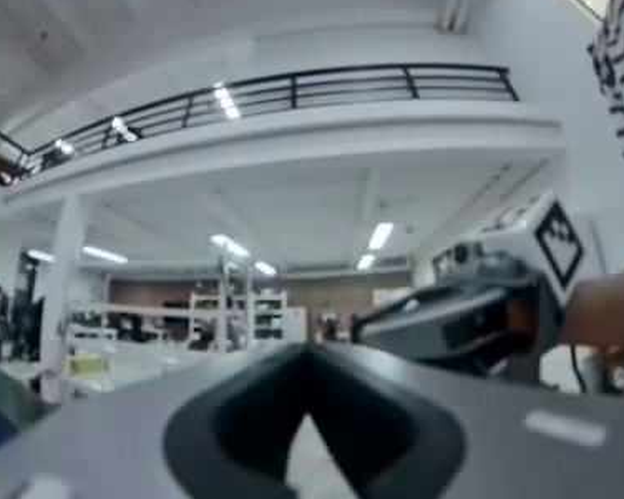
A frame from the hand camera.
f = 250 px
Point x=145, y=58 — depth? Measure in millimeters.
The camera is 2847 millimeters from point x=145, y=58.

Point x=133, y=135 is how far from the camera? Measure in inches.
Estimated at 107.1 inches.

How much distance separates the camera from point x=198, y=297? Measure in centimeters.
I'd say 655.6 centimeters.

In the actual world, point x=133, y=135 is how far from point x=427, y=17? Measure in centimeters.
The distance is about 451.0 centimeters.

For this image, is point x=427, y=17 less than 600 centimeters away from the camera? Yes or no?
yes

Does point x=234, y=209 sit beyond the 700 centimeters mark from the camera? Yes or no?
no

